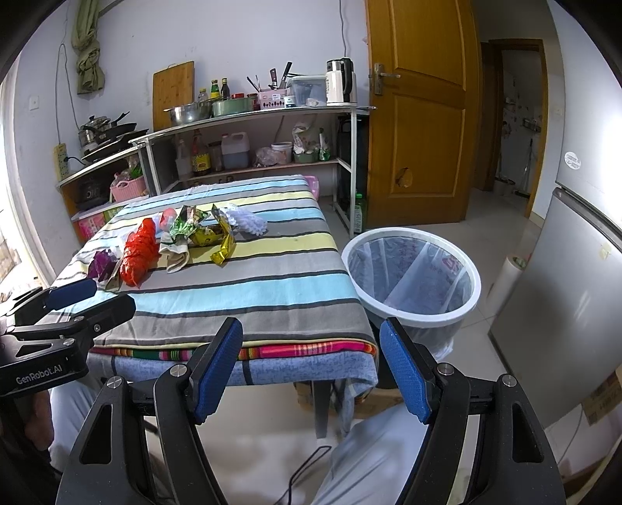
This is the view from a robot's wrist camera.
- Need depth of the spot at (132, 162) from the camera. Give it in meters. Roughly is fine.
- Roughly 0.91 meters from the viewpoint.
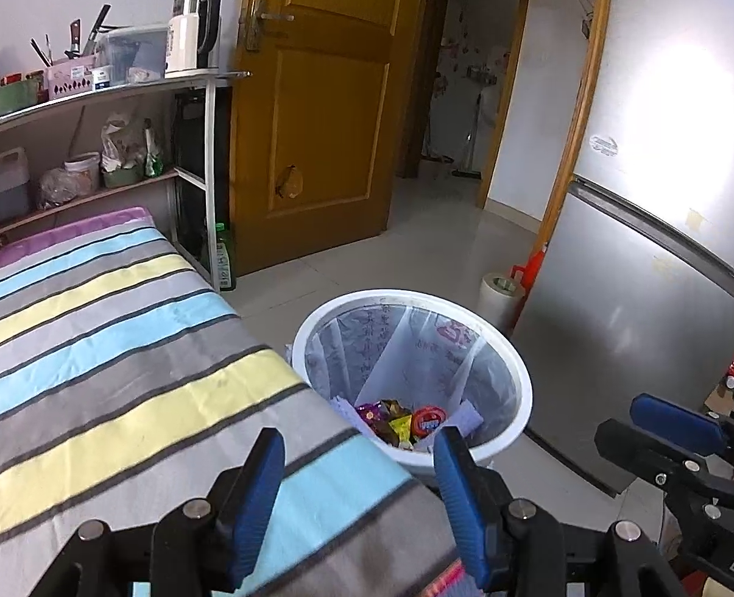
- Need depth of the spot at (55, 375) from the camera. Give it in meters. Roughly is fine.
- Roughly 0.22 meters from the viewpoint.
